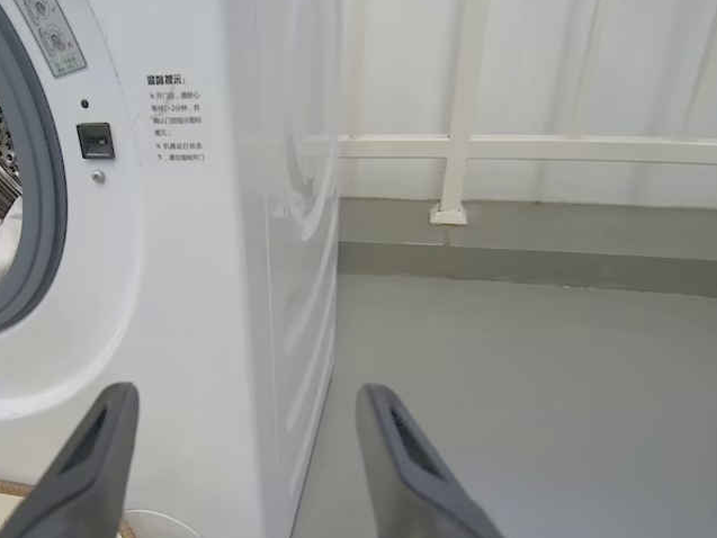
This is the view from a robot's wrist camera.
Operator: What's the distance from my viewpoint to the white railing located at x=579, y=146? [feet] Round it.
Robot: Approx. 4 ft
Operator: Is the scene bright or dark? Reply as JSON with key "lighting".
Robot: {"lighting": "bright"}
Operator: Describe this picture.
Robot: Two grey gripper fingers point toward a white front-loading washing machine on a grey floor, with a white railing behind it.
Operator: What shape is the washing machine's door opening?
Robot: Round
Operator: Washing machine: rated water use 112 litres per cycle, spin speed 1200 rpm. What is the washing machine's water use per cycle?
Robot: 112 litres
